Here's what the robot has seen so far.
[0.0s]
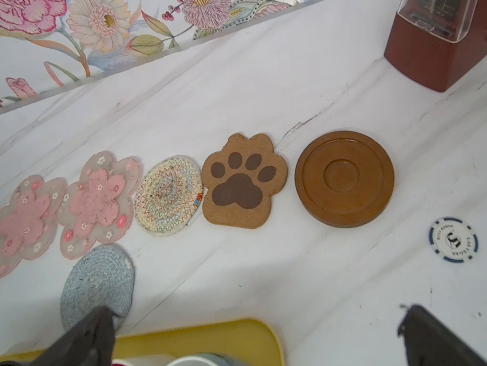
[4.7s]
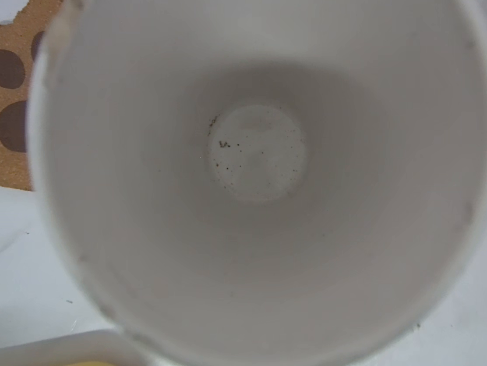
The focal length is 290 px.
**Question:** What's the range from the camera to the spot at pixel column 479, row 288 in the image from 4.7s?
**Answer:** approximately 19.7cm

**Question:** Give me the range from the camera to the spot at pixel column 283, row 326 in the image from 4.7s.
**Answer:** approximately 6.2cm

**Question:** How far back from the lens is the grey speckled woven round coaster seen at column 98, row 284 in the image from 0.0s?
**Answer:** approximately 39.2cm

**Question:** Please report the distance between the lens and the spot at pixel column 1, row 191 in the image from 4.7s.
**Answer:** approximately 19.0cm

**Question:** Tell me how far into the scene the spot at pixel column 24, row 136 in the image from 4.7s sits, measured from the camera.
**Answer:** approximately 18.3cm

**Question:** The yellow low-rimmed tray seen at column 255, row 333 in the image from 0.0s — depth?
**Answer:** approximately 30.9cm

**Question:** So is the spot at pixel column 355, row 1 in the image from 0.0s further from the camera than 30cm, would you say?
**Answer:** yep

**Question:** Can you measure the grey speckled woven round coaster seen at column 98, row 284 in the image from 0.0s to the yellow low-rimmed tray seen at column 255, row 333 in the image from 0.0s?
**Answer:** approximately 21.3cm

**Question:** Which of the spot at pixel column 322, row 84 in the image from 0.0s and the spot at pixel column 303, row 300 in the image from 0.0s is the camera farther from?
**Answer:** the spot at pixel column 322, row 84 in the image from 0.0s

